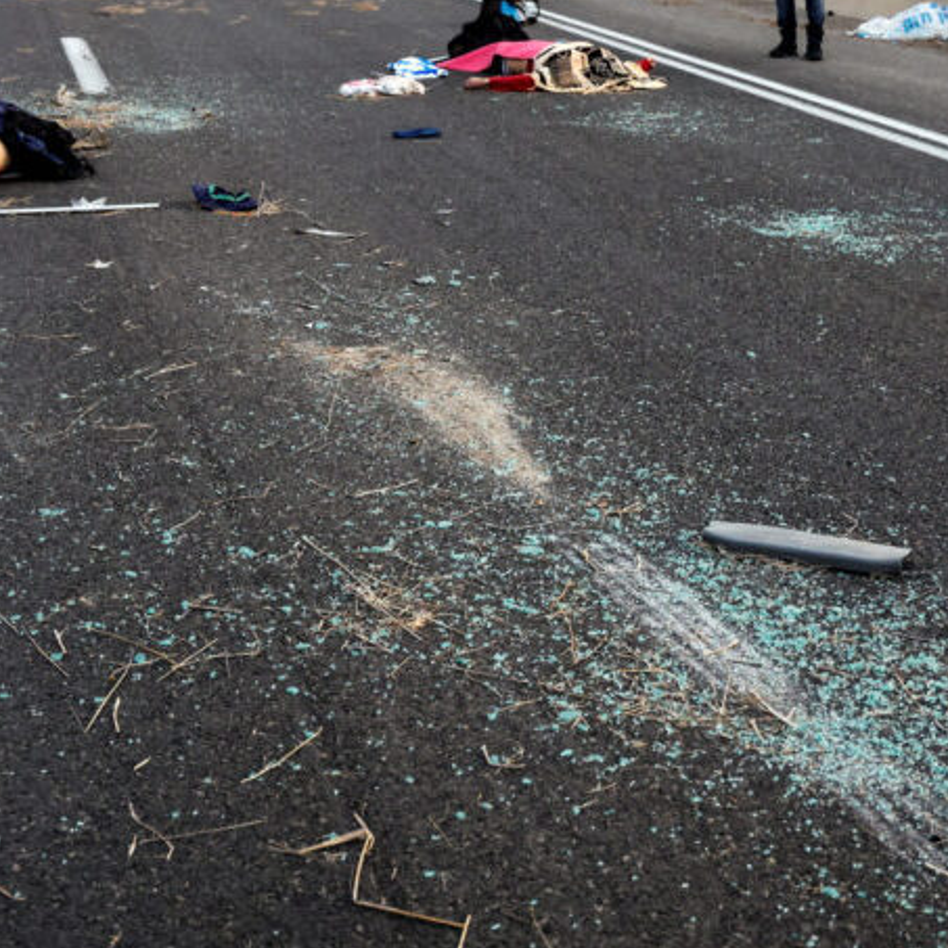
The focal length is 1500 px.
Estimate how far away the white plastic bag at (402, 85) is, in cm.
1029.7
